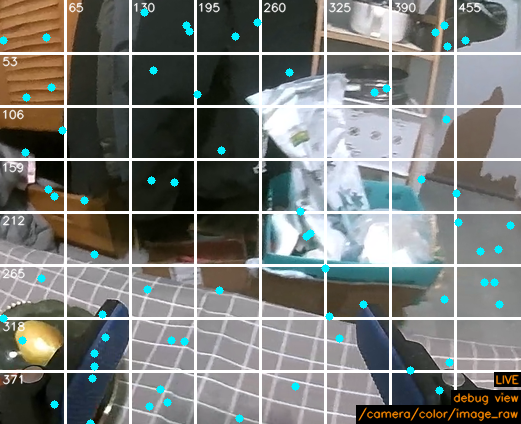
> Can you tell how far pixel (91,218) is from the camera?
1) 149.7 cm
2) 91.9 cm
2) 91.9 cm
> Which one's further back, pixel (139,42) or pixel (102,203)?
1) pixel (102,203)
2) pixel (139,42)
1) pixel (102,203)
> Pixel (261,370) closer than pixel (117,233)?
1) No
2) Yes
2) Yes
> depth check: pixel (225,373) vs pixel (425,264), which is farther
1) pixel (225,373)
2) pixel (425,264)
2) pixel (425,264)
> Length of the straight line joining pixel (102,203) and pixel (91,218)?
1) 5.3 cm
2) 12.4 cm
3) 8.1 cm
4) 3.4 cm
3) 8.1 cm
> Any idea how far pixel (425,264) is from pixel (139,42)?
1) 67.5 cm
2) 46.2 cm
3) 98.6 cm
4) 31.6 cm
1) 67.5 cm
